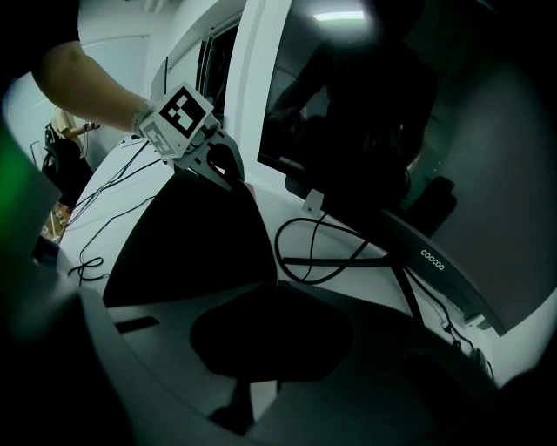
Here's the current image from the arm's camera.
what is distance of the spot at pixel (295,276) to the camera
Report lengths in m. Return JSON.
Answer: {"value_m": 0.180}
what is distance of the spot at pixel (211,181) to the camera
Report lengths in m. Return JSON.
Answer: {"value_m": 0.214}
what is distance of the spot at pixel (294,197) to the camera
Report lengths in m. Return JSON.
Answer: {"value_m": 0.369}
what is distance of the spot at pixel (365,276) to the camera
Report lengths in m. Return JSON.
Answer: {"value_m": 0.200}
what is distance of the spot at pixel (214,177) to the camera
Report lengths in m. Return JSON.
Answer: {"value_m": 0.213}
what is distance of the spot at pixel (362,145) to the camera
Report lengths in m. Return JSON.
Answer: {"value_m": 0.125}
